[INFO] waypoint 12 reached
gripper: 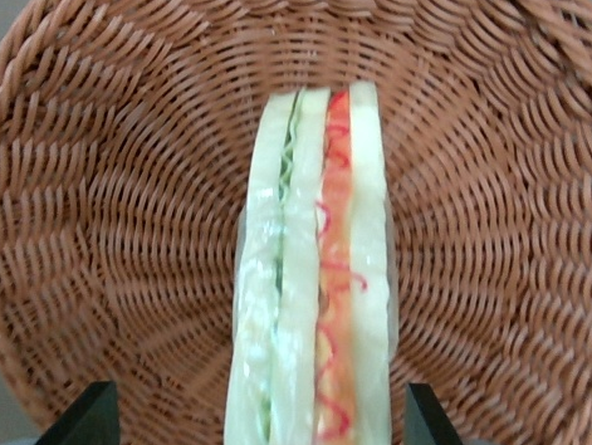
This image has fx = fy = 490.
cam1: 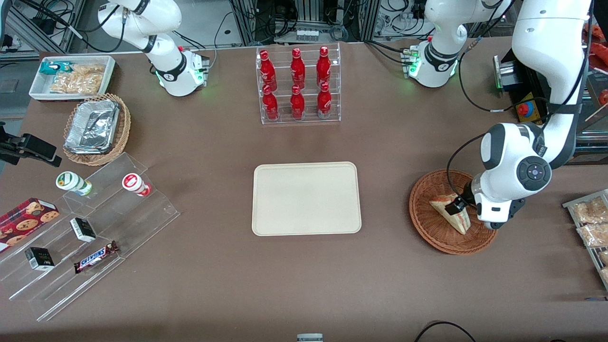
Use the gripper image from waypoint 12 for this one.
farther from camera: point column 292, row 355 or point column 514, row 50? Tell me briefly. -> Probably point column 514, row 50.
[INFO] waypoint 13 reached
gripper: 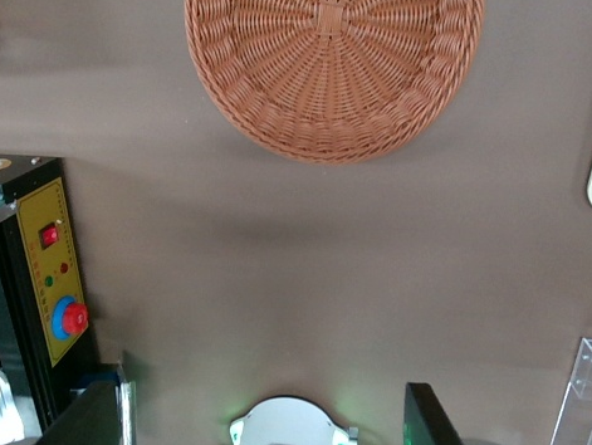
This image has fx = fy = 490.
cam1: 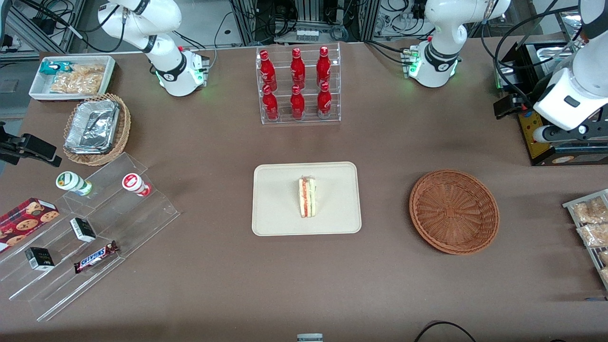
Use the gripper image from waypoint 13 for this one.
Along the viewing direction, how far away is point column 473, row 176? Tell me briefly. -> 58.0 cm or so.
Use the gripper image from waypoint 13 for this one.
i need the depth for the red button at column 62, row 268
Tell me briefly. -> It's about 63.7 cm away.
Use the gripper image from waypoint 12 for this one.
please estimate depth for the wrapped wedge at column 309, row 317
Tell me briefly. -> The wrapped wedge at column 309, row 317 sits about 14.4 cm away.
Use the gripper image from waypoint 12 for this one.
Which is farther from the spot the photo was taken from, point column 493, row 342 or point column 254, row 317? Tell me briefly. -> Point column 493, row 342 is further away.
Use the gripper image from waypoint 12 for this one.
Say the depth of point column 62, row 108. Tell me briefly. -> About 21.5 cm from the camera.
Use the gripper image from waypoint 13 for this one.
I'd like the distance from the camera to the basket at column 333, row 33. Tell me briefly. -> Roughly 52.6 cm.
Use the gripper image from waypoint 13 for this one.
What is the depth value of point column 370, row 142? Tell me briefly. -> About 53.2 cm.
